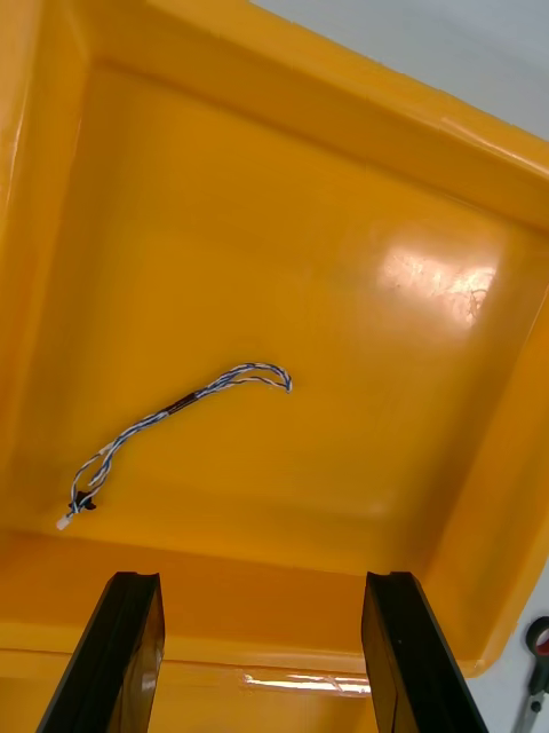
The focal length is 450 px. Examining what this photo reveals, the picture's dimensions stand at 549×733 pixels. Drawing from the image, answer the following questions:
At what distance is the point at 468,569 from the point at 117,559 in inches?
9.35

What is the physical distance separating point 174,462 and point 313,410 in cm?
9.4

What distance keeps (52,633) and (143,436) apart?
109mm

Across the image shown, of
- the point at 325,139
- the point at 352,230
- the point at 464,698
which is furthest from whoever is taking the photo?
the point at 352,230

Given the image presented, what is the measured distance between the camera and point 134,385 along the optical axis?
0.265 m

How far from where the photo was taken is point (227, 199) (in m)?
0.249

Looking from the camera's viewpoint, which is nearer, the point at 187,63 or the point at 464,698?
the point at 464,698

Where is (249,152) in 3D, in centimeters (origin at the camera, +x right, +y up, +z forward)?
(-0.8, 11.6, 24.4)

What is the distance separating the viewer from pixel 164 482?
0.284 meters

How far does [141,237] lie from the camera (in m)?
0.246

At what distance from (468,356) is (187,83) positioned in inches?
9.31

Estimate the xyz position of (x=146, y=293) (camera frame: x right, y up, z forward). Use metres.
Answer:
(-0.066, 0.041, 0.254)

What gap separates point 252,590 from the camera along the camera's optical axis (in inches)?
11.39

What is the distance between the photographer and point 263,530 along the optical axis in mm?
308

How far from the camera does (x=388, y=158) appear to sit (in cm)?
24.6

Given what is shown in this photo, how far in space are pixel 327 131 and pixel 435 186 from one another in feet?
0.251

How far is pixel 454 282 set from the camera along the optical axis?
0.944ft

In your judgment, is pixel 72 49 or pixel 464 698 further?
pixel 72 49

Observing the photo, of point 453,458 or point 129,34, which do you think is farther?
point 453,458

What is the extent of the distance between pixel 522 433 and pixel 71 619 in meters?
0.291

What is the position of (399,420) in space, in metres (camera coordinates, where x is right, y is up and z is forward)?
(0.092, -0.037, 0.307)

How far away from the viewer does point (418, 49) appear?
0.249m

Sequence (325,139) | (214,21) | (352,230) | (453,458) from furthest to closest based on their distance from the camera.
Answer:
(453,458) → (352,230) → (325,139) → (214,21)
